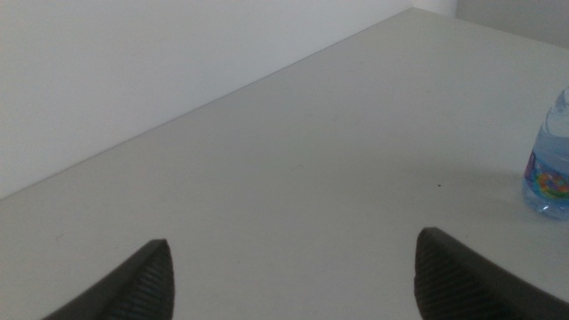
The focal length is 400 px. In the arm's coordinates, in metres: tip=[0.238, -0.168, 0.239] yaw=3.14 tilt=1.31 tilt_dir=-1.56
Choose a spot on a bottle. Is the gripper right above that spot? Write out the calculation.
Bottle: pixel (550, 169)
Spot straight below the gripper: below the picture
Offset right in the picture ≈ 0.211 m
Offset up in the picture ≈ 0.186 m
Picture right, in the arm's axes = (cos(yaw), sin(yaw)) = (cos(3.14), sin(3.14)) = (-1.000, 0.002)
Picture up, in the arm's axes = (-sin(yaw), cos(yaw)) = (-0.002, -1.000)
Move = offset right · picture right + offset up · picture up = 0.211 · (-1.000, 0.002) + 0.186 · (-0.002, -1.000) = (-0.211, -0.186) m
Goal = tip + move = (0.238, -0.168) + (-0.211, -0.186) = (0.027, -0.354) m
Distance to move = √((-0.211)² + (-0.186)²) = 0.281 m
Lined up (within 0.02 m)? 0.281 ≥ 0.02, so no
